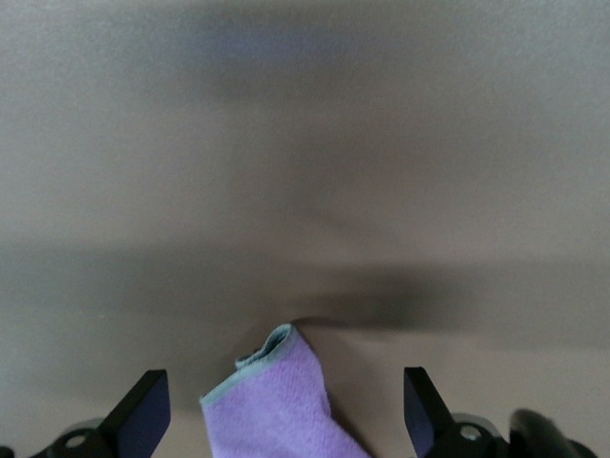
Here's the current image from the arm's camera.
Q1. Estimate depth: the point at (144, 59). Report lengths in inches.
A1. approximately 6.0 inches

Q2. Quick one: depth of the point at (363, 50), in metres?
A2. approximately 0.134 metres

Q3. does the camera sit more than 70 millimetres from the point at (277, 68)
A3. yes

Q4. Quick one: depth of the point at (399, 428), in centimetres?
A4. approximately 22.4 centimetres

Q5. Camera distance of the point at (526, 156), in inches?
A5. approximately 5.4 inches

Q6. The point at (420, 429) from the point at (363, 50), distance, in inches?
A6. approximately 4.9 inches

